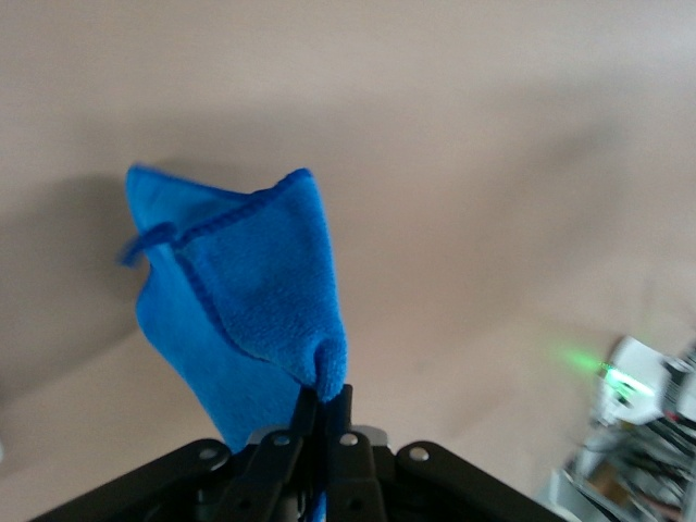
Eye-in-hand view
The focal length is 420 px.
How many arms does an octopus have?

An octopus has eight arms.

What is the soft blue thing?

A cloth or small towel

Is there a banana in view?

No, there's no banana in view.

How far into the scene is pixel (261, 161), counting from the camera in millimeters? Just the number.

395

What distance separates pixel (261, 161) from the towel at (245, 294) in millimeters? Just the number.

256

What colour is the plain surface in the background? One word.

Beige

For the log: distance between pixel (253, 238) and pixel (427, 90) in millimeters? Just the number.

389

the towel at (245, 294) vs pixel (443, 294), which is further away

pixel (443, 294)

